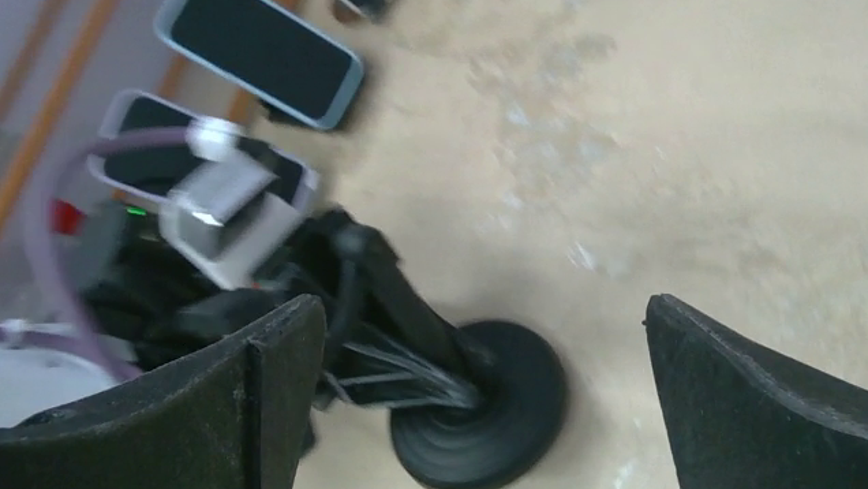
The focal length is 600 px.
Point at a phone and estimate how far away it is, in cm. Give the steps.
Position in the image: (221, 23)
Edge pixels: (238, 83), (283, 8)
Span in the image = √((283 - 238)² + (83 - 8)²) = 87 px
Actual span ≈ 7.5 cm
Distance = focal length × actual span / span in the image = 600 × 7.5 / 87 = 51.7 cm
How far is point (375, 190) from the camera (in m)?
0.504
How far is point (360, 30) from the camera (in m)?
0.592
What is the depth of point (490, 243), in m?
0.426
